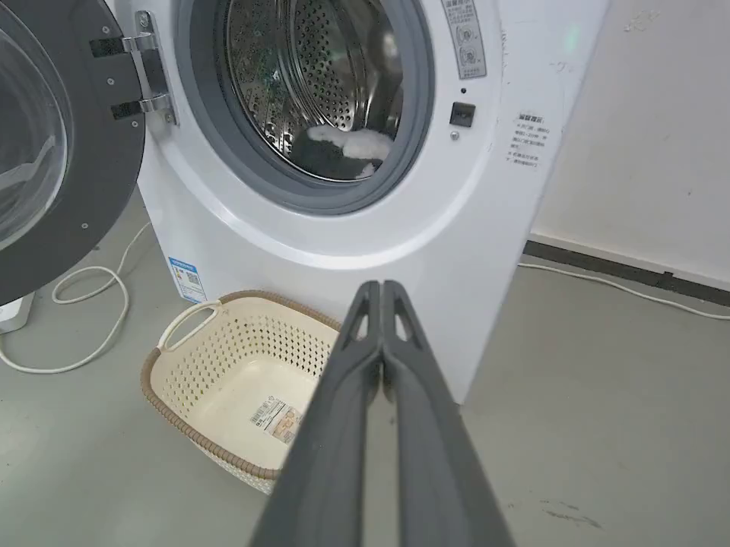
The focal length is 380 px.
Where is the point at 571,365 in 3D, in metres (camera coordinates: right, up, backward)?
(0.412, -0.184, -0.731)

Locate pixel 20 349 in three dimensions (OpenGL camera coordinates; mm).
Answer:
(-680, -151, -724)

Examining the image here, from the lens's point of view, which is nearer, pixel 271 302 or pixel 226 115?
pixel 226 115

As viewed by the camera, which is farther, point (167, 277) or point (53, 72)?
point (167, 277)

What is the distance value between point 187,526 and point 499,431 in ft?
1.613

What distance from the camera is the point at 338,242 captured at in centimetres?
54.0

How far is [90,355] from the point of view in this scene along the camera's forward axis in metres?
0.718

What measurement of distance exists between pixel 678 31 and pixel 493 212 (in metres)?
0.618

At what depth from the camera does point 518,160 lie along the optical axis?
14.04 inches

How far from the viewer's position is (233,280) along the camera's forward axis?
0.679 m

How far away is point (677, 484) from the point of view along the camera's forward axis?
55.4 cm

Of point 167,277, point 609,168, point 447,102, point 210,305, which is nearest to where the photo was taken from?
point 447,102

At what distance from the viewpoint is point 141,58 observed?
0.469 meters

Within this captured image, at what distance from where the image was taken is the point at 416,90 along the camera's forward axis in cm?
37.2

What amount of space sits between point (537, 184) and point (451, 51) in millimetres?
151

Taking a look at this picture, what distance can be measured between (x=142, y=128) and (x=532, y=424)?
76.0 centimetres

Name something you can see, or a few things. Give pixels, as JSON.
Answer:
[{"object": "white cord", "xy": [127, 302]}]

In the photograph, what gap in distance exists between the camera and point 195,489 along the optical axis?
53.9 cm
